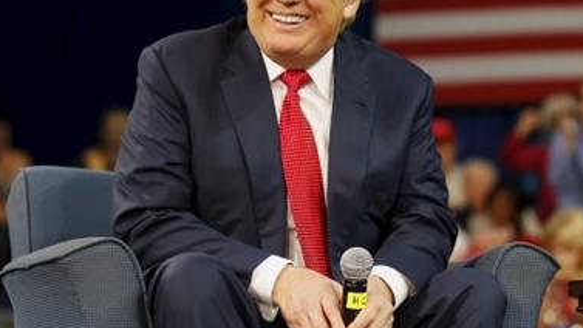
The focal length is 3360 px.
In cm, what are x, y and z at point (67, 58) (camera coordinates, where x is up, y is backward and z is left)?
(52, -1638, 109)

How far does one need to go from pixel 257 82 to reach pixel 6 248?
704cm

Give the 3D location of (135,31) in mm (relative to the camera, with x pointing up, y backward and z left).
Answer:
(633, -16110, 747)

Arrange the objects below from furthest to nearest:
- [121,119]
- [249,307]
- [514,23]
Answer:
[514,23] > [121,119] > [249,307]

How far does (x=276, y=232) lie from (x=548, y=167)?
7.53 m

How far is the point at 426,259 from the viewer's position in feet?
18.9

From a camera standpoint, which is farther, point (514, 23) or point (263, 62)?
point (514, 23)

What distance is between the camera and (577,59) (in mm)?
16977

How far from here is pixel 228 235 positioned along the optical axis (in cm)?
582

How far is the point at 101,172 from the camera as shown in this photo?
627 cm

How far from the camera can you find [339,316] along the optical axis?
526 cm

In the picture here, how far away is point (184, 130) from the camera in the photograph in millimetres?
5870

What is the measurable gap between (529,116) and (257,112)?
8.06m

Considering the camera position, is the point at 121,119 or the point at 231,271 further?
the point at 121,119

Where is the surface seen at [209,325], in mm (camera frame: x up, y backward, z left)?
(-247, -5157, 125)

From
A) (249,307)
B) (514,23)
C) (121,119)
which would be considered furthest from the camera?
(514,23)

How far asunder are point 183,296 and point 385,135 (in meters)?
0.94

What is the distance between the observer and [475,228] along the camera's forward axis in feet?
41.0

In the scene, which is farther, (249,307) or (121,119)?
(121,119)

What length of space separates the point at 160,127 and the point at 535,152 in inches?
307

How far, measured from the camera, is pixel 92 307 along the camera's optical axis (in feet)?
17.4

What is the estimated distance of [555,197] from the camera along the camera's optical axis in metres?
13.1

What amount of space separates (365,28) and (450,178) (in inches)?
117
